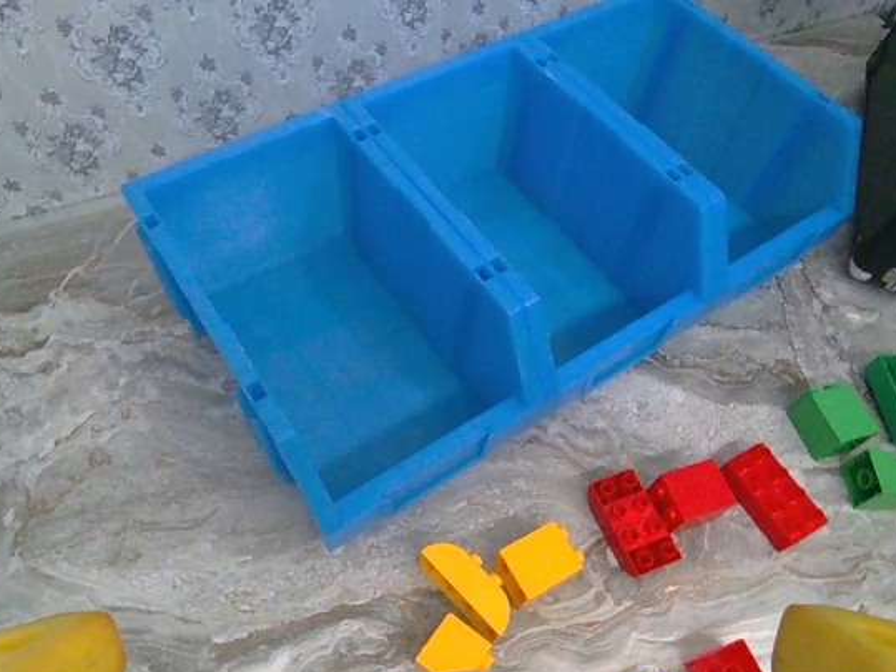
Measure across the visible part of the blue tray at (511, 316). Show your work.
True size ≈ 24.9 cm
Edge pixels: (428, 68), (616, 372)
Size in the image = √((616 − 428)² + (372 − 68)²) = 357 px
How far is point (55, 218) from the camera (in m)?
0.523
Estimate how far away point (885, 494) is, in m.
0.409
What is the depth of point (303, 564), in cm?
39.8
